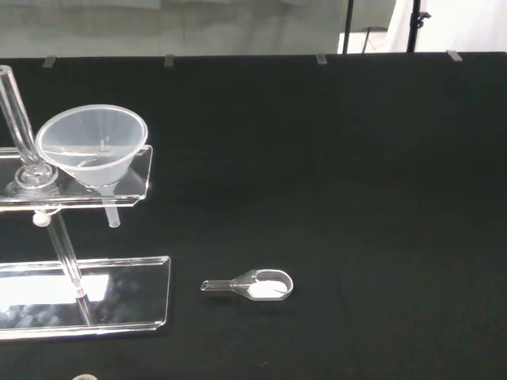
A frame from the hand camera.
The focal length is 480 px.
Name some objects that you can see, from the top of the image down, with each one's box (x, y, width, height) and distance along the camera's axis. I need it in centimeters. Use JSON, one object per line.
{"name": "clear acrylic funnel stand", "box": [0, 66, 170, 274], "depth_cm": 44.7}
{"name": "clear plastic funnel", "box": [36, 104, 111, 84], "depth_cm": 45.3}
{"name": "clear glass weighing scoop", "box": [200, 269, 93, 32], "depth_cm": 56.6}
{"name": "white powder", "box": [248, 280, 40, 18], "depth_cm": 56.3}

